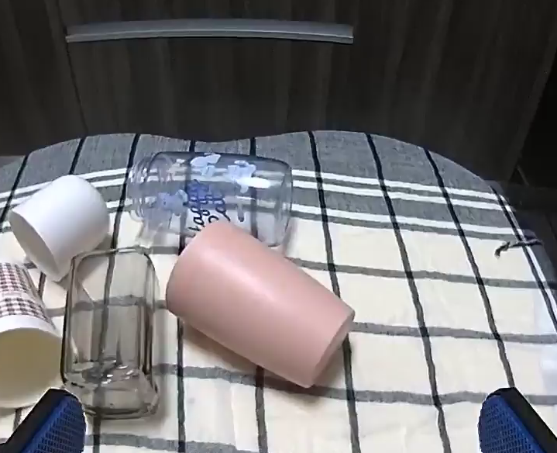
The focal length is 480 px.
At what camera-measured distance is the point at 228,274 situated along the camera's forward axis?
28.7cm

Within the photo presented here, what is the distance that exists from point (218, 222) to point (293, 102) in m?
0.72

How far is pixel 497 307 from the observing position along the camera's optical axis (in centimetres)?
35.0

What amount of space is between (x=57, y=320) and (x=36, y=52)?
2.713 feet

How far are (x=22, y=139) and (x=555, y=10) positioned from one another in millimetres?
1253

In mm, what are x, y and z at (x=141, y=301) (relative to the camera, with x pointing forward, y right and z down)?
(282, -84, 45)

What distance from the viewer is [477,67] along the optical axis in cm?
87.6

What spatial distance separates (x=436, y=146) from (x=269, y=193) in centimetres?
78.4

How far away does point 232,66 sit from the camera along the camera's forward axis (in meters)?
0.93

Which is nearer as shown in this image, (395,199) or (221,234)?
(221,234)

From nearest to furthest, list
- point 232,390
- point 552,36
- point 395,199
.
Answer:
point 232,390, point 395,199, point 552,36

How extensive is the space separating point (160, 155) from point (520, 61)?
805 millimetres

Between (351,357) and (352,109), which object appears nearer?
(351,357)

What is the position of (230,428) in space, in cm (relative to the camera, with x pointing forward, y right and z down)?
(28.3, -3.1, 12.7)

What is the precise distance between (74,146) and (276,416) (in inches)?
14.45

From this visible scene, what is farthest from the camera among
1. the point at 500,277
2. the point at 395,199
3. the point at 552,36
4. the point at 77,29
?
the point at 77,29

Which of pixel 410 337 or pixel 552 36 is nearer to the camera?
pixel 410 337

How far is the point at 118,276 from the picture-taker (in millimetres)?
292

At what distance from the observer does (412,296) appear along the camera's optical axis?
358 millimetres

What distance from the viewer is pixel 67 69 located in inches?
37.28

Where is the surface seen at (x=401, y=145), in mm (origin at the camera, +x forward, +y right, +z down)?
(494, 131, -87)

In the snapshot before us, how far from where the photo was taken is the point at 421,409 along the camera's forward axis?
0.29 metres

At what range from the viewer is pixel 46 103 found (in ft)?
3.31
